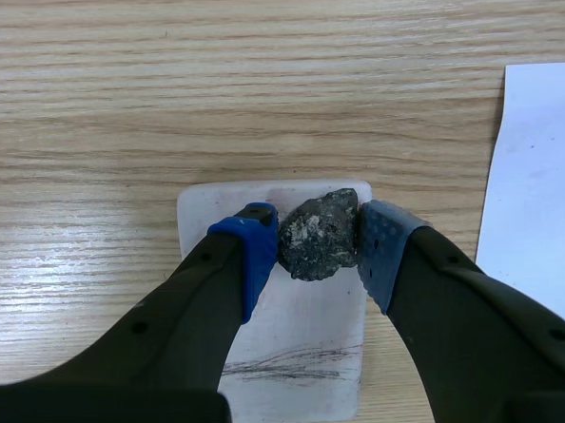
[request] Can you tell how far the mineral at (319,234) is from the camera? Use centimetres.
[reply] Approximately 13.0 cm.
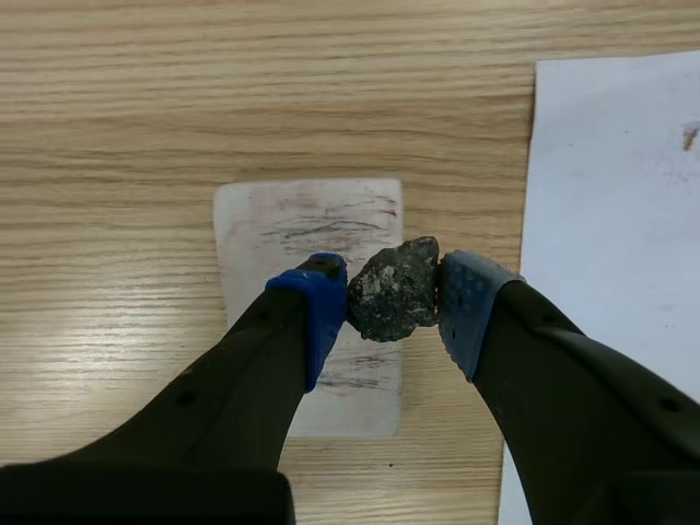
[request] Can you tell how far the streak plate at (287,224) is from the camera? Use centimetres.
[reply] Approximately 14.4 cm.
